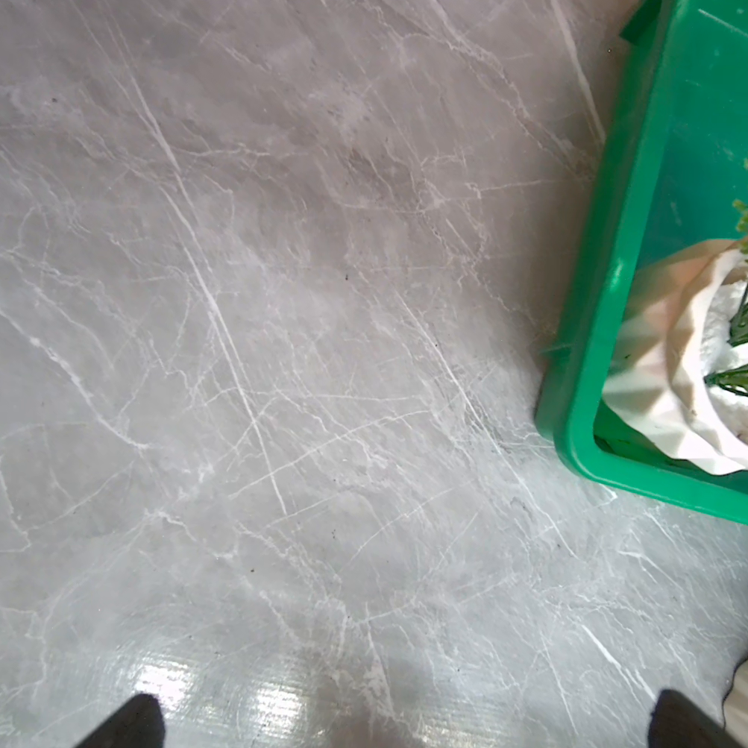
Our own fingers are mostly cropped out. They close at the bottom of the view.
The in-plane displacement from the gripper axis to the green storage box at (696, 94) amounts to 14.8cm to the right and 11.8cm up.
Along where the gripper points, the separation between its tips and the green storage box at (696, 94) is 24.4cm.
